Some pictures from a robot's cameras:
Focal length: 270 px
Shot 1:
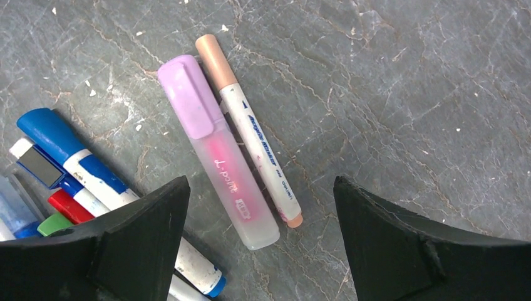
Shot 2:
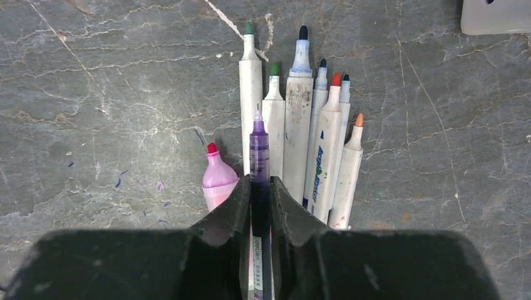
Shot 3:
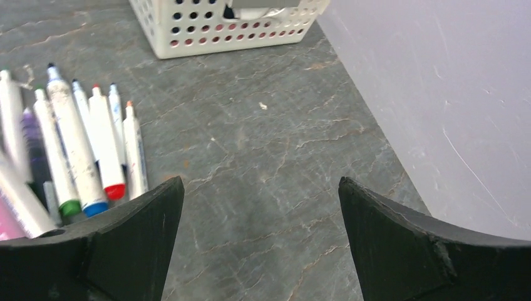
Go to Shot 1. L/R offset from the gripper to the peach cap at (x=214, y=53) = left by 2.6 centimeters
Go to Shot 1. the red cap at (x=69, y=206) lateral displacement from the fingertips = left by 10.6 centimeters
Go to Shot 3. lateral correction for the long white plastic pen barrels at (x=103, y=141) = left by 11.6 centimeters
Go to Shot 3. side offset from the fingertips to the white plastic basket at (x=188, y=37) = left by 7.2 centimeters
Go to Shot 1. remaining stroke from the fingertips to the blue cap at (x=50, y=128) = 1.7 centimeters
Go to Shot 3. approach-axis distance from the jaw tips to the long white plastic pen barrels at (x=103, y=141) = 4.8 centimeters
